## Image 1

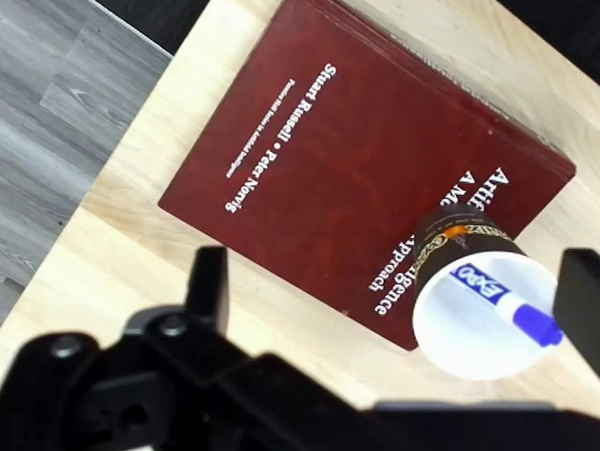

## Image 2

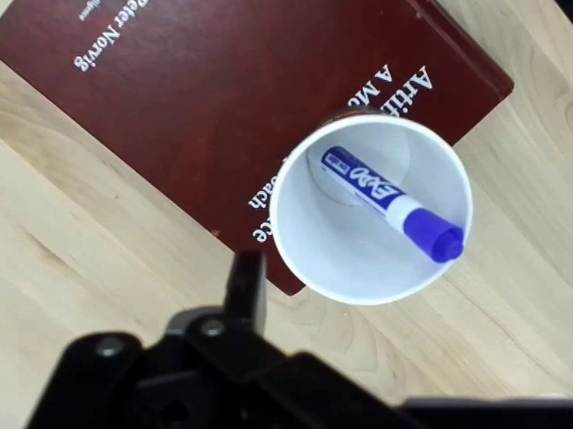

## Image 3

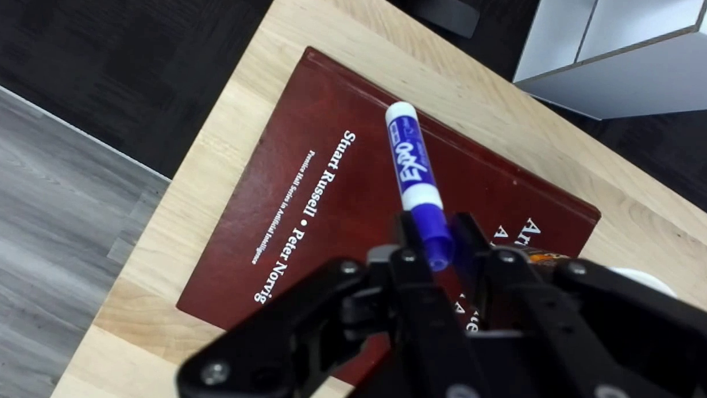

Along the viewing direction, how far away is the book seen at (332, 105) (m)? Somewhere near 0.28 m.
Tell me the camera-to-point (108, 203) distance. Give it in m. Roughly 1.16 m from the viewpoint.
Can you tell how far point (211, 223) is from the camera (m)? It's about 0.32 m away.
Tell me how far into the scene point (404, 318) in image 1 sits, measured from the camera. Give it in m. I'd say 0.50 m.
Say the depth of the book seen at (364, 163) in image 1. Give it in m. The depth is 0.44 m.
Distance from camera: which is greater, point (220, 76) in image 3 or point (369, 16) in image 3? point (220, 76) in image 3
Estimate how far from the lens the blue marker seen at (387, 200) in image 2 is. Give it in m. Its depth is about 0.27 m.
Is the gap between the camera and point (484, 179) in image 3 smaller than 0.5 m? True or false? True.
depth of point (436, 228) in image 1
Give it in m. About 0.42 m from the camera.
